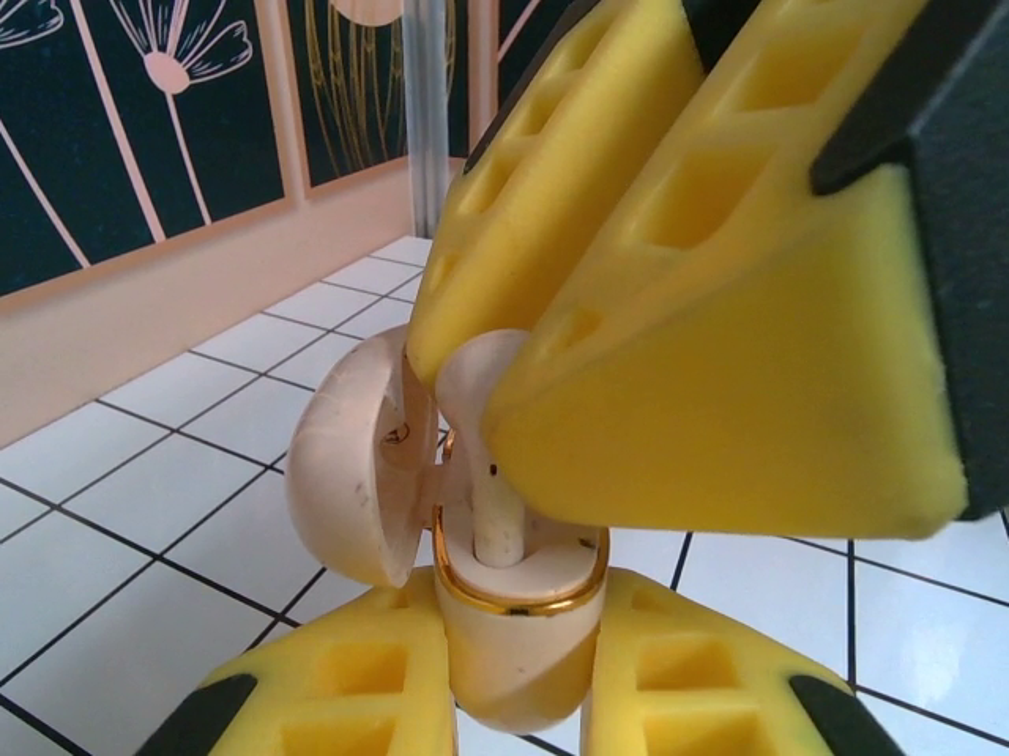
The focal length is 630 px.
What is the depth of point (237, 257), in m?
0.647
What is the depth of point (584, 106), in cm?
7.8
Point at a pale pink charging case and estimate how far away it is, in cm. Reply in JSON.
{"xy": [513, 622], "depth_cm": 7.4}
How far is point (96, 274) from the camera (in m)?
0.517
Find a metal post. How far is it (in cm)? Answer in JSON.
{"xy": [423, 111], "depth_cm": 86.0}
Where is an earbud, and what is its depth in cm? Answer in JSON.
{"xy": [500, 528], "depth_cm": 7.4}
